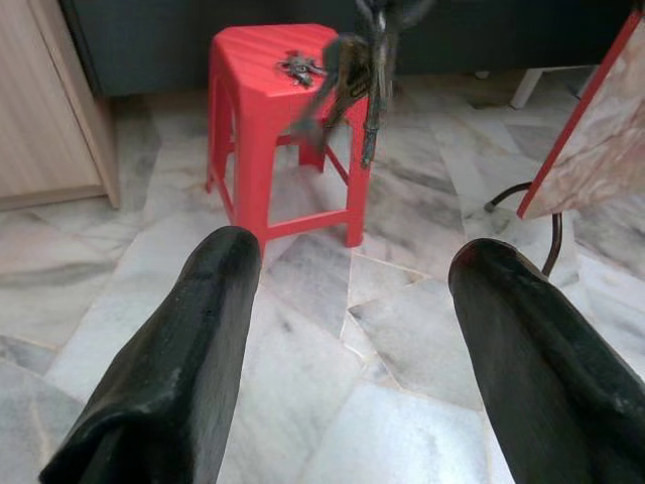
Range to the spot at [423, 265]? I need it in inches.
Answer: Its depth is about 41.6 in.
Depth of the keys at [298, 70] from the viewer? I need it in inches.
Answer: Close to 28.8 in.
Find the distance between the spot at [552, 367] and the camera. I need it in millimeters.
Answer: Close to 63 mm.
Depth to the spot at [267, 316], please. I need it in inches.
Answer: The spot at [267, 316] sits about 35.7 in away.
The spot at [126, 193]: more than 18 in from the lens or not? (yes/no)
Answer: yes
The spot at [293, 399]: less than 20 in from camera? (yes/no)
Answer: no
